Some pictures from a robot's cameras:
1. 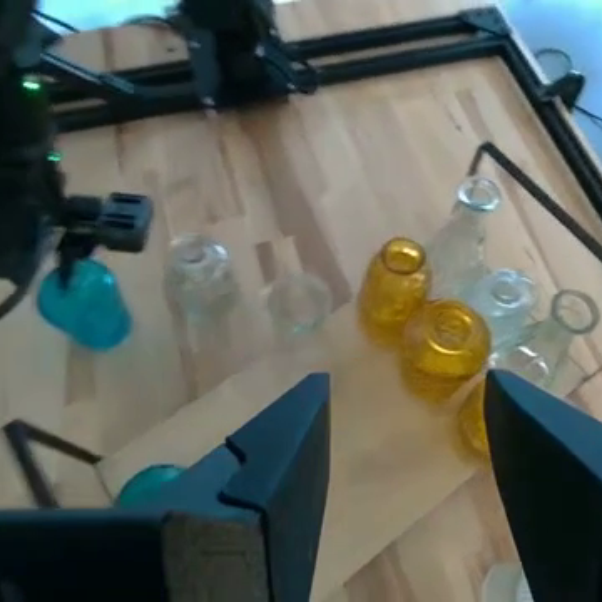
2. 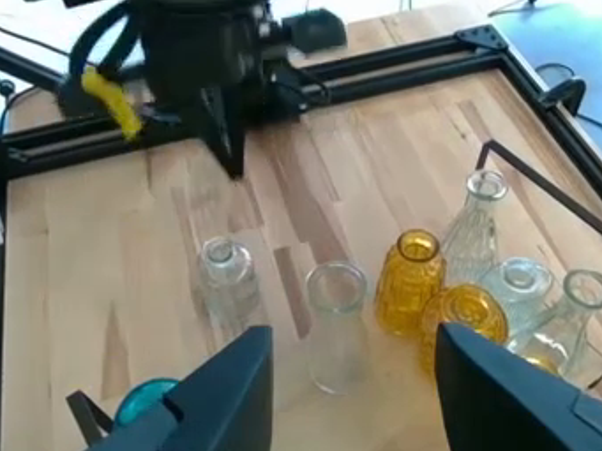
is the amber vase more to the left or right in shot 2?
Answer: Right
